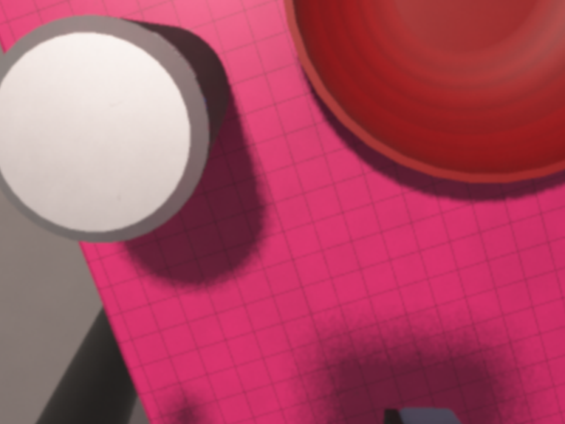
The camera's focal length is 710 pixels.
Camera distance of the can at 102,124, in centimetres?
15.6 cm
Work out whether point 121,39 or point 11,333 is the more distant one.
point 11,333
Find the distance between point 387,181 and the camera. [centimetres]
29.9 cm
Range to point 62,243, in centimetres?
112.4 cm
How far from the can at 102,124 is point 387,181, in centimetres?
16.6 cm
Checking: how far is point 62,243 from point 11,333, in centimetres?
18.2 cm
